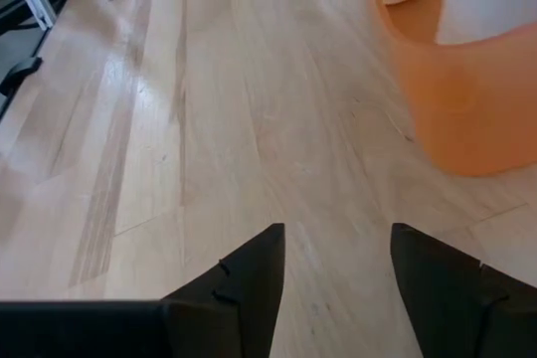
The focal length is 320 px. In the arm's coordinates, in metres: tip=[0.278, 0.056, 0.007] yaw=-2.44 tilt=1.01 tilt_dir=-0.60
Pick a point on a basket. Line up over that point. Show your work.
Basket: pixel (504, 99)
Going straight down, the gripper lands at: (352, 254)
Error right in the image ≈ 0.056 m
Error up in the image ≈ 0.023 m
Image right, in the arm's axes = (cos(yaw), sin(yaw)) = (cos(-2.44), sin(-2.44)) = (-0.764, -0.645)
Image up, in the arm's axes = (-sin(yaw), cos(yaw)) = (0.645, -0.764)
Move = error right × image right + error up × image up = 0.056 × (-0.764, -0.645) + 0.023 × (0.645, -0.764) = (-0.028, -0.054) m
Goal = tip + move = (0.278, 0.056) + (-0.028, -0.054) = (0.250, 0.002) m
Distance to move = √((-0.028)² + (-0.054)²) = 0.061 m
Lined up before the move (within 0.02 m)? 0.061 ≥ 0.02, so no
